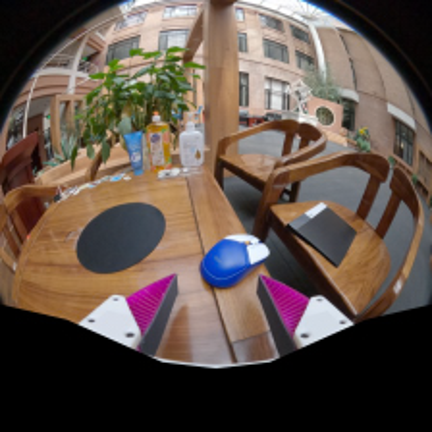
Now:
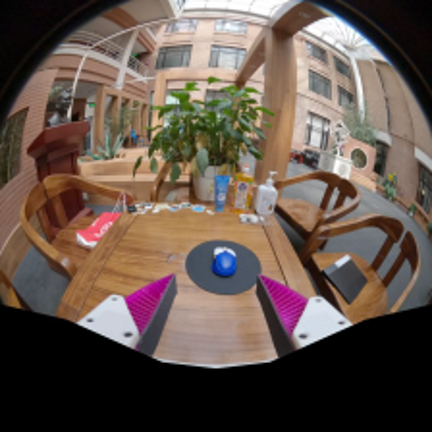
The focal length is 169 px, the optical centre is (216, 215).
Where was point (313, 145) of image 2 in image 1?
[275, 109]
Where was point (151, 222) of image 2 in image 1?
[68, 205]
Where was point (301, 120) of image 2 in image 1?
[259, 86]
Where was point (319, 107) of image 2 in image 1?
[276, 71]
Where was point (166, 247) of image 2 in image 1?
[69, 226]
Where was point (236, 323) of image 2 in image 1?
hidden
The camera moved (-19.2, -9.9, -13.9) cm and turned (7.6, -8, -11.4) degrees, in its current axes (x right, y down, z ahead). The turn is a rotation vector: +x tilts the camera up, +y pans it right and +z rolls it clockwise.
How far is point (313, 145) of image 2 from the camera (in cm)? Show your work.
Same point in image 1: (275, 109)
Lens distortion: too large to triangulate
Depth ≈ 583.7 cm
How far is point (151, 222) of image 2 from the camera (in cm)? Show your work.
Same point in image 1: (68, 205)
Lens distortion: too large to triangulate
Depth ≈ 61.8 cm
